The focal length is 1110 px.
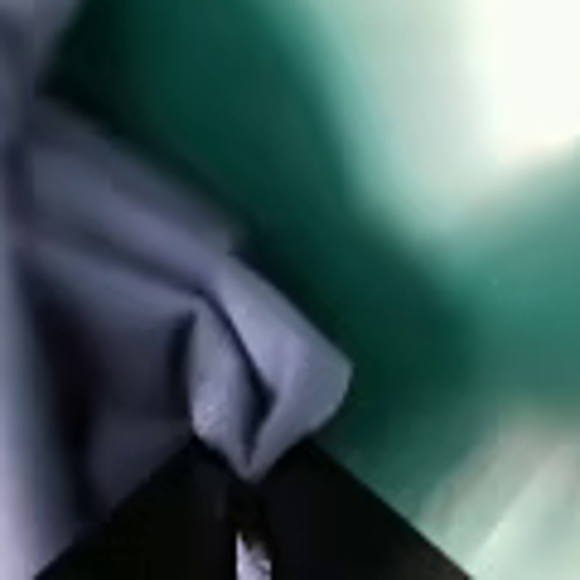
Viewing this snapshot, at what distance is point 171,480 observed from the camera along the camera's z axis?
0.448 feet

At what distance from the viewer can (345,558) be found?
0.386 feet

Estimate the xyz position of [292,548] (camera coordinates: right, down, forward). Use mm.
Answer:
(0, 29, 124)

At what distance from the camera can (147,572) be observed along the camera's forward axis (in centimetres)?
11.1

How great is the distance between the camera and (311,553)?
12.0cm

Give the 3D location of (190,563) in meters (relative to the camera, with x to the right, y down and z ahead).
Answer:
(-0.010, 0.028, 0.115)

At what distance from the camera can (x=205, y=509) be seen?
12.8 centimetres

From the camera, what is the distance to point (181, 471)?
140 millimetres

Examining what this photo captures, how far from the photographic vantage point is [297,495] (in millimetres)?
134

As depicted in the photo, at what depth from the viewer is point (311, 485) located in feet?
0.444

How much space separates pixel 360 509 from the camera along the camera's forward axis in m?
0.129
